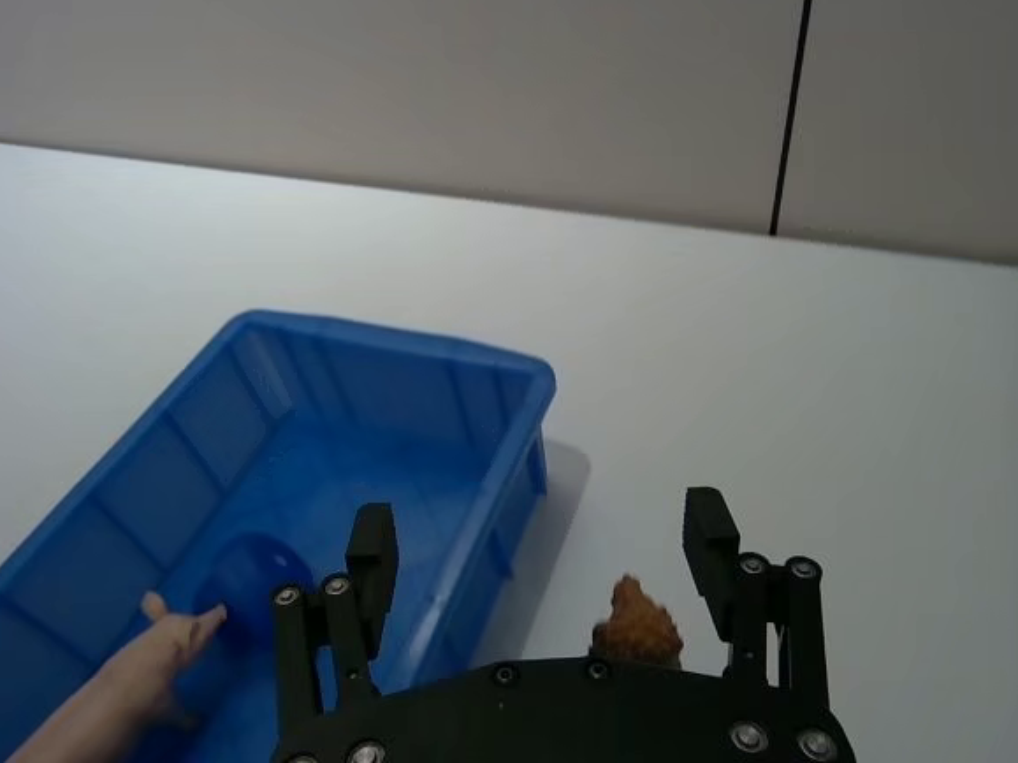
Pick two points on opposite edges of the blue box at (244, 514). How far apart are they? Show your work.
Physical size ≈ 22.0 cm
Opposite edges: (11, 557), (544, 461)
Size in the image = √((544 − 11)² + (557 − 461)²) = 542 px
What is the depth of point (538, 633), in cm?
29.5
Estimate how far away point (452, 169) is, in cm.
54.8
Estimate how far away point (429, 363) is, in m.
0.33
